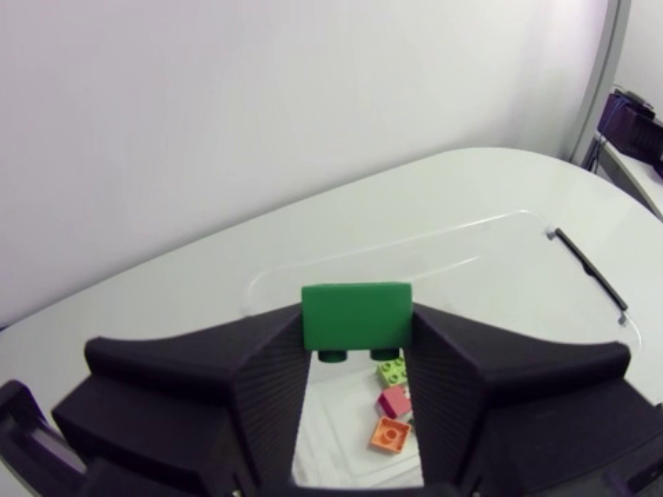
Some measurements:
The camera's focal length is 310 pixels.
Query: Between the spot at [329, 476] and the spot at [325, 177], how much farther out is the latter?
Result: 31.7 centimetres
Query: Report the depth value at the spot at [347, 69].
Result: 44.4 centimetres
Query: Which has the larger distance to the camera, the spot at [363, 391] or the spot at [234, 222]?
Result: The spot at [234, 222]
Query: Can you estimate how far the spot at [347, 69] is from the spot at [234, 222]?
Result: 31.9 centimetres
Query: The spot at [178, 170] and the spot at [329, 476]: distance?
Result: 43.1 centimetres
Query: how far is the spot at [363, 391] from the spot at [325, 177] in real life
Result: 38.7 centimetres
Query: What's the camera's distance to the spot at [178, 170]?
Result: 40.7 centimetres
